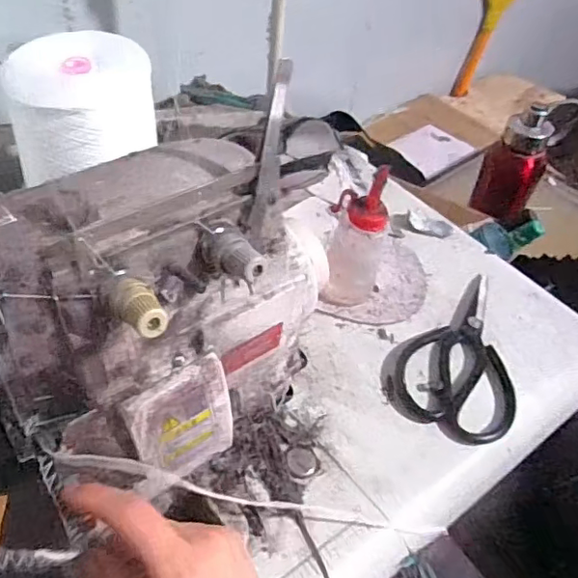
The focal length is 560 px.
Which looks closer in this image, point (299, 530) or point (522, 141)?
point (299, 530)

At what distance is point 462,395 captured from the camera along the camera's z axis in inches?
19.75

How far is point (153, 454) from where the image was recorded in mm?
369

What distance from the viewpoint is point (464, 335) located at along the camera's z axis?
1.763 ft

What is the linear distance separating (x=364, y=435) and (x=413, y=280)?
0.178 metres

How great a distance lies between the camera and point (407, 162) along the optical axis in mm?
1104

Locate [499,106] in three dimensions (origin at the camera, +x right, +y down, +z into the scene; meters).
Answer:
(0.459, -0.404, 1.256)

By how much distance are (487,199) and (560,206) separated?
29.2 centimetres

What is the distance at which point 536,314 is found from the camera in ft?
1.874

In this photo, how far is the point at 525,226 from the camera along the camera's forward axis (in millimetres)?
674

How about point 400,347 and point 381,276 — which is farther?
point 381,276

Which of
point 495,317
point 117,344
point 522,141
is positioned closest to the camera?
point 117,344

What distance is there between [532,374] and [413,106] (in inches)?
33.62

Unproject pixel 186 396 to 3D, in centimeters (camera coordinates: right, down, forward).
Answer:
(-6.7, 6.9, 36.9)

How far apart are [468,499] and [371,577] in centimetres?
10.4

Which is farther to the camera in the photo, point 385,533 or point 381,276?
point 381,276

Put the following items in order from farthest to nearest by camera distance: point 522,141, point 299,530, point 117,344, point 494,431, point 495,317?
point 522,141 → point 495,317 → point 494,431 → point 299,530 → point 117,344

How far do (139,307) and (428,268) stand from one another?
0.381m

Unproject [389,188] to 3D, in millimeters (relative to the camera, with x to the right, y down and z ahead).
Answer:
(112, -115, 642)

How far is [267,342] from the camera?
0.431 metres

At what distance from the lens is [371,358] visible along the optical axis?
518 millimetres

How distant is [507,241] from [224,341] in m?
0.427

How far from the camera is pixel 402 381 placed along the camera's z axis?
0.503m
